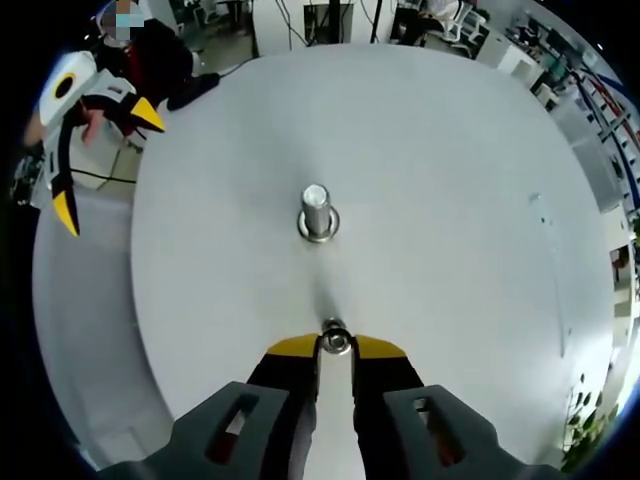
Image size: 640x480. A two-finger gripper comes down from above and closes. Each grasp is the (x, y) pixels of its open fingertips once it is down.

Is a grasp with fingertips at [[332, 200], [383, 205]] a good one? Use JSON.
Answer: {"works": false, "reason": "finger_hits_object"}

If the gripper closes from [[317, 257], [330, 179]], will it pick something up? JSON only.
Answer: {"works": true}

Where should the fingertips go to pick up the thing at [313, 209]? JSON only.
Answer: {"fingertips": [[290, 212], [343, 213]]}

